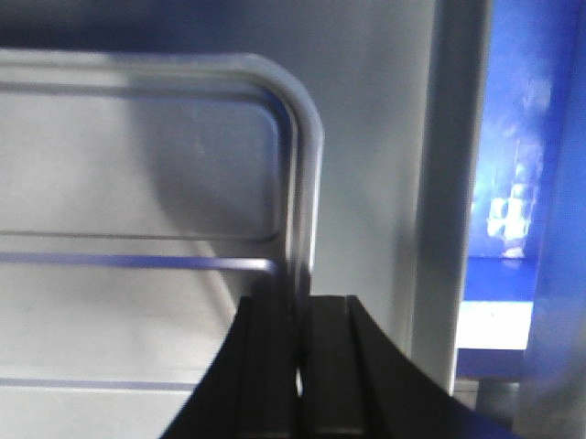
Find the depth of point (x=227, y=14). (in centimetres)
13.1 cm
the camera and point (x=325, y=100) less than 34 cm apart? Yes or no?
Yes
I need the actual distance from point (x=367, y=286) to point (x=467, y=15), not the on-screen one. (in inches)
3.7 in
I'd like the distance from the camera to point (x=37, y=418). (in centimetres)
14.9 cm
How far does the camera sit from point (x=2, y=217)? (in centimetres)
11.7 cm
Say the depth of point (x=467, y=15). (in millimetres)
132 mm
